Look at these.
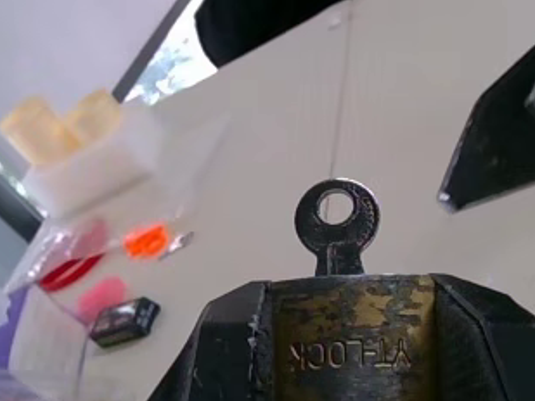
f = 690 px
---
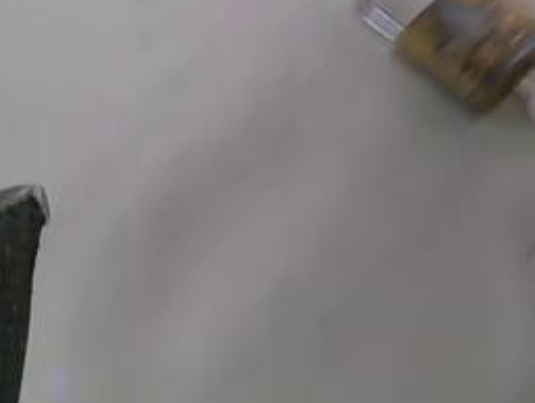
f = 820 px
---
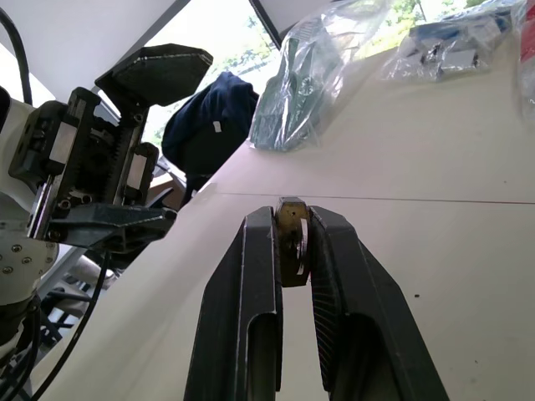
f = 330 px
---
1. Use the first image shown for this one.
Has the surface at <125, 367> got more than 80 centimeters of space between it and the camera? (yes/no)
No
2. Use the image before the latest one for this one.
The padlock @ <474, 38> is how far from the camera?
It's about 13.3 centimeters away.
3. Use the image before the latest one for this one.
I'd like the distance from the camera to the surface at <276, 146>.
It's 14.3 centimeters away.
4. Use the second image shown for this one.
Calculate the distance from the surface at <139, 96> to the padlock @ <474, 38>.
Roughly 6.1 centimeters.
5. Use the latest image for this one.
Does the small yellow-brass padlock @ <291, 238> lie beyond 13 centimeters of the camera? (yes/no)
No
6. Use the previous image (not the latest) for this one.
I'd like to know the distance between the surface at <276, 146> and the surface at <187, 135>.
roughly 1.6 centimeters
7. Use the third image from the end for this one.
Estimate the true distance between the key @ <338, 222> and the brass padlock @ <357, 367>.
Approximately 2.6 centimeters.
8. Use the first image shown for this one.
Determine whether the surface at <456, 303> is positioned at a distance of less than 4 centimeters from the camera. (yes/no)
No
